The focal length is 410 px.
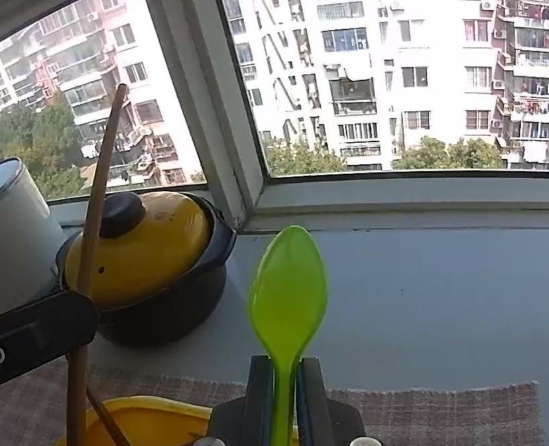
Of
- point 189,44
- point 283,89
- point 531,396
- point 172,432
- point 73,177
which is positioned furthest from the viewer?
point 73,177

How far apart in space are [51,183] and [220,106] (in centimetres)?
35.5

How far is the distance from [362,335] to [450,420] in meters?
0.106

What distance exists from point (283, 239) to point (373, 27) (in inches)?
12.56

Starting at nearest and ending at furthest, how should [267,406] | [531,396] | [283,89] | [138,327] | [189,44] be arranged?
[267,406] → [531,396] → [138,327] → [189,44] → [283,89]

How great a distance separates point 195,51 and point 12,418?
0.411 m

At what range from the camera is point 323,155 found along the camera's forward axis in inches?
18.57

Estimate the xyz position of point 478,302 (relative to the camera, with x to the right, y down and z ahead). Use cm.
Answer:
(18.1, 6.7, 32.9)

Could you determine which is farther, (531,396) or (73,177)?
(73,177)

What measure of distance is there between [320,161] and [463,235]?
182 millimetres

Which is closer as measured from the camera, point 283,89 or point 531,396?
point 531,396

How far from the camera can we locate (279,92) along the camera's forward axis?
0.432 meters

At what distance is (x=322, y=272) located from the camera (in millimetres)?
127

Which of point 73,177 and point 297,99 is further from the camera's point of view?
point 73,177

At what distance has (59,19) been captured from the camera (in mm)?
411

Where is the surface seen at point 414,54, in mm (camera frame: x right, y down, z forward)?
(138, -171, 373)

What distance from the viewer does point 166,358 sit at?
13.87 inches

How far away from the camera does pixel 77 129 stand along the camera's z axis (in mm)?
516

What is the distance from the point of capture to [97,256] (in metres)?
0.331

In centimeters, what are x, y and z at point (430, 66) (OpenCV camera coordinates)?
(15.6, -16.2, 37.7)

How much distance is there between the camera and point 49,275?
0.459 m

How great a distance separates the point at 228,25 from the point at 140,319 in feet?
0.976

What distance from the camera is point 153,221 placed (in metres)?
0.351
